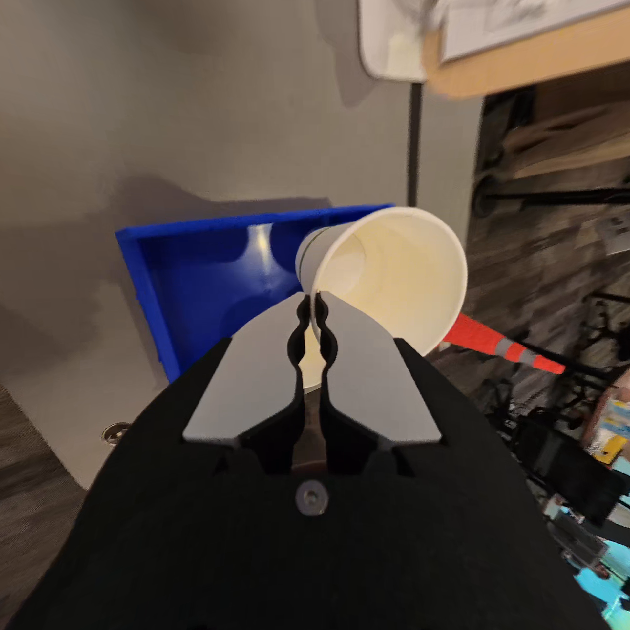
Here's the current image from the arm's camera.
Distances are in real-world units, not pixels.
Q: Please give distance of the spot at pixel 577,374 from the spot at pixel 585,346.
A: 0.57 m
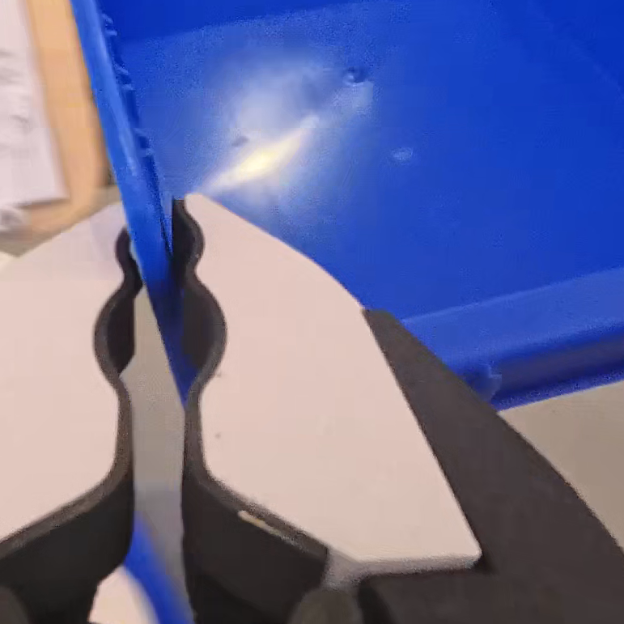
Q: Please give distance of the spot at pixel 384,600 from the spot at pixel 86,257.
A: 0.06 m
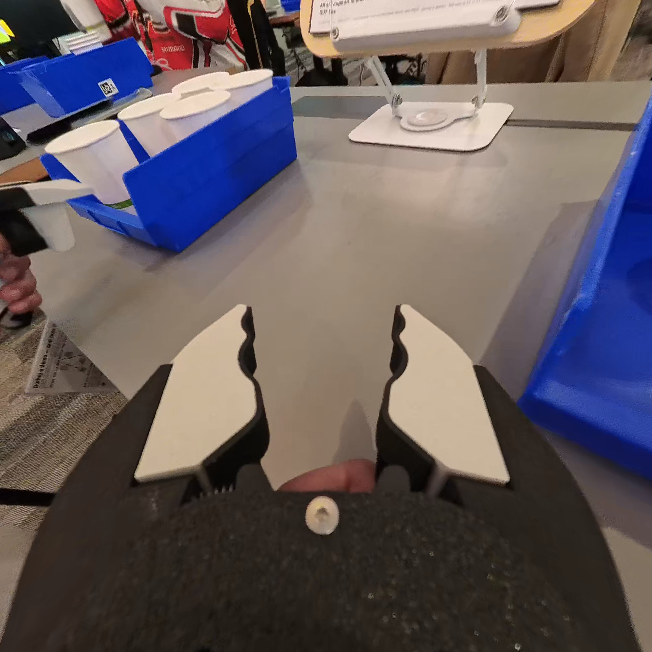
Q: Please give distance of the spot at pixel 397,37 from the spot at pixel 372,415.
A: 0.42 m
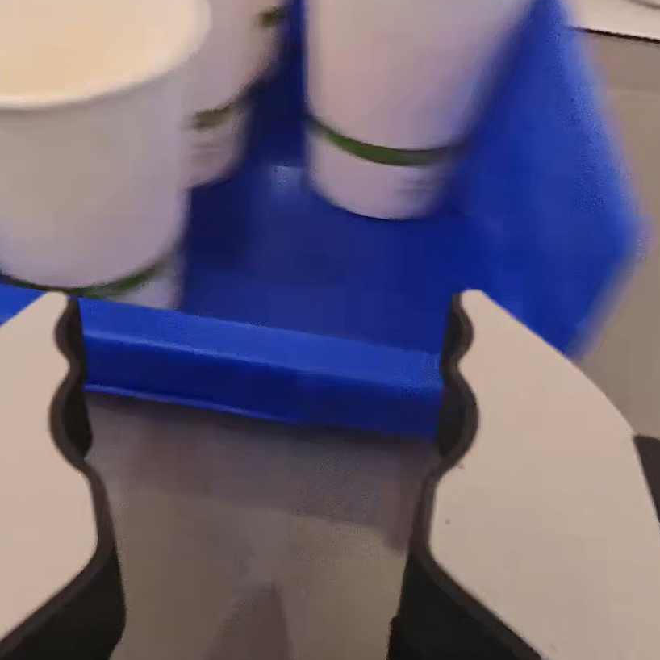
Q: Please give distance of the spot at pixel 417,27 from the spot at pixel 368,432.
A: 0.14 m
